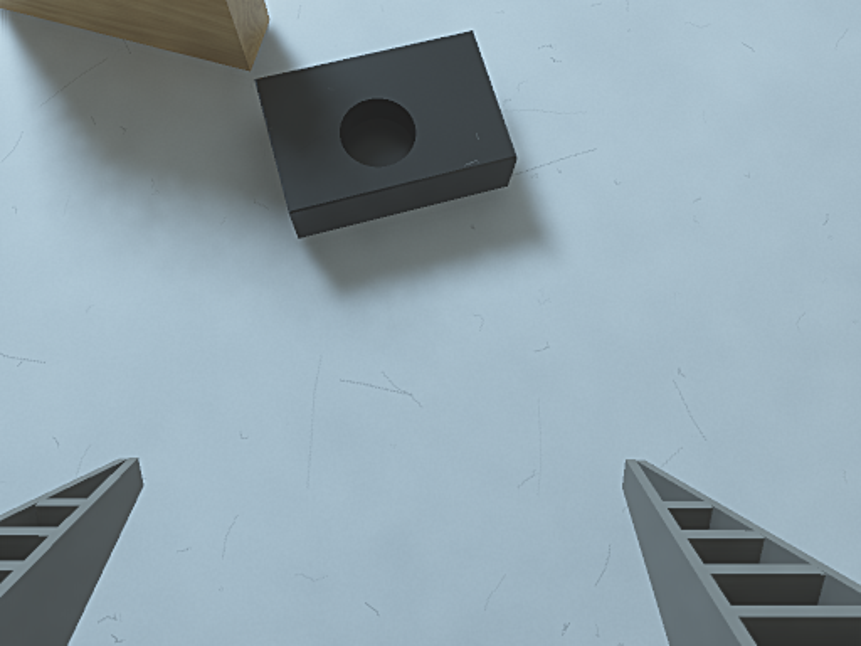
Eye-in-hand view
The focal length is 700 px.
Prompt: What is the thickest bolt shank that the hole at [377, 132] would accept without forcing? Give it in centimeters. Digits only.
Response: 2.0

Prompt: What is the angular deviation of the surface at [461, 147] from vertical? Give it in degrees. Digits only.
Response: 90

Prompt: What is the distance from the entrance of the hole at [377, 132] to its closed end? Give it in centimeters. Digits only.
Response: 1.0

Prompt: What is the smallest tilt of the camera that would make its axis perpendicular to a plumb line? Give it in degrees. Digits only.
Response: 75

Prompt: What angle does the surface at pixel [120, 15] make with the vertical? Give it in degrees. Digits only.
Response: 0

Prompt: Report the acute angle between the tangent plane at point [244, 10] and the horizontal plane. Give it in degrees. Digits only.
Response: 90

